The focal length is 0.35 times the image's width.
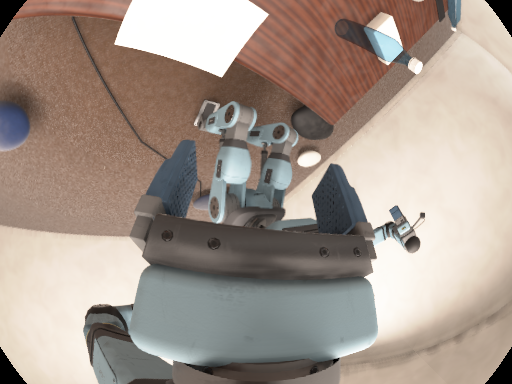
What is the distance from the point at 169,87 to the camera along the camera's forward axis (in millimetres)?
925

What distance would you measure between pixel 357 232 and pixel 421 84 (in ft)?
9.037

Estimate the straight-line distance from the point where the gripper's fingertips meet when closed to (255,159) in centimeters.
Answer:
178.0

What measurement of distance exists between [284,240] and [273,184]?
929mm

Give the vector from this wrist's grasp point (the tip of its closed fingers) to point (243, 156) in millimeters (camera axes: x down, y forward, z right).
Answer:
(-144, 667, -60)

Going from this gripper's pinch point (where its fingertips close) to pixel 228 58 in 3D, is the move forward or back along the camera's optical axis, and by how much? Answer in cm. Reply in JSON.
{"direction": "forward", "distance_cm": 21.3}

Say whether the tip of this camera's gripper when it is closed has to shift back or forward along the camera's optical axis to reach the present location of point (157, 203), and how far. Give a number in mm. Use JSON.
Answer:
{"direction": "back", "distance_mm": 57}

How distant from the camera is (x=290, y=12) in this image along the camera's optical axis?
26.9 centimetres

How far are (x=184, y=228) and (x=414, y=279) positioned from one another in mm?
2469

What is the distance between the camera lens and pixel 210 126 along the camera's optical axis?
952 millimetres

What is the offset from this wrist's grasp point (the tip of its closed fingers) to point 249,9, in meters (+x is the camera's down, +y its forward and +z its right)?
(-0.379, 0.116, -0.018)

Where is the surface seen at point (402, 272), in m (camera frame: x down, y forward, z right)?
(0.946, 1.473, 1.722)

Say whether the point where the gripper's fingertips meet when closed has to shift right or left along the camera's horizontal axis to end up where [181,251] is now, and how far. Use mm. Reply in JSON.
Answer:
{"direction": "left", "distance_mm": 30}

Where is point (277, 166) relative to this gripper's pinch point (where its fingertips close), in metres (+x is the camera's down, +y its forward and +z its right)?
(-0.125, 0.851, 0.115)

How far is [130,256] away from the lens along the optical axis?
6.930ft

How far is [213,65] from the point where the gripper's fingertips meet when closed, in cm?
37.3

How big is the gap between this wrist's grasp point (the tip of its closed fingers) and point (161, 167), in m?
0.069

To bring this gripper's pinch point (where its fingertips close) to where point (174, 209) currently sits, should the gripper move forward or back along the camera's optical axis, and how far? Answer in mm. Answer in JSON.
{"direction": "back", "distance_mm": 43}

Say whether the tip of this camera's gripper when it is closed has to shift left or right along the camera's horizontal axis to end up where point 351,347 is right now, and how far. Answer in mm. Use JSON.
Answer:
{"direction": "right", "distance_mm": 31}

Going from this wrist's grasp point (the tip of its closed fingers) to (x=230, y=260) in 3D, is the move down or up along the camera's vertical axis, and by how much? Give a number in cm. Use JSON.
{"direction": "down", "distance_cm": 3.9}
